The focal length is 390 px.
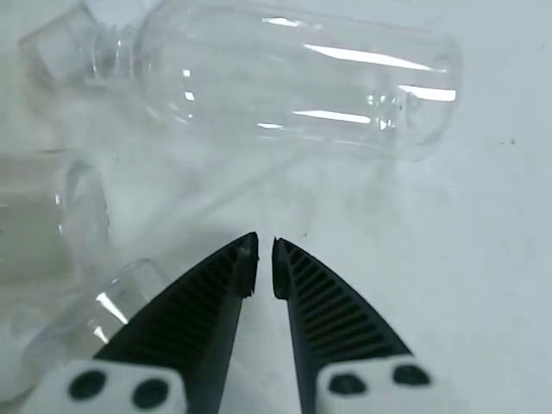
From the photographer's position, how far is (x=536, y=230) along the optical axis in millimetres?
168

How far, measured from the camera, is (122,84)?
0.15 meters

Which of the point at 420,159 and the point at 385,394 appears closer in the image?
the point at 385,394

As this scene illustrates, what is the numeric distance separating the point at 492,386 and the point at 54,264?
0.579ft

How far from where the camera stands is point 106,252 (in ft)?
0.47

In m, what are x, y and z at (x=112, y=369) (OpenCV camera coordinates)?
(-0.034, 0.032, 0.077)

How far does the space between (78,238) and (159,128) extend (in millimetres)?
49

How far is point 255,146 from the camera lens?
0.15 m

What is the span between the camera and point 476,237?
0.534ft

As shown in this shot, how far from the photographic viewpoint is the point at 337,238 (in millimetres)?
152

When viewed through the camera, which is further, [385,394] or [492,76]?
[492,76]

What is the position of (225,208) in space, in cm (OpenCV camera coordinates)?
(-2.2, 0.0, 14.7)

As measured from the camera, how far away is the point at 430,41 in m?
0.17

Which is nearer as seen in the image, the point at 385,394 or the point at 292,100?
the point at 385,394

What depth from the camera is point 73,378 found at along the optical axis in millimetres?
74

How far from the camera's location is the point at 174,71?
0.486 feet

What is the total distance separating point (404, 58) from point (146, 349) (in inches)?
5.72

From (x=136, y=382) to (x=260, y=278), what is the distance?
7.9cm

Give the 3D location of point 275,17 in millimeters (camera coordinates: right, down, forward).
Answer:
(-3, -76, 156)

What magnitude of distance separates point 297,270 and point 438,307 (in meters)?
0.08

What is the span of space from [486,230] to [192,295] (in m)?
0.12
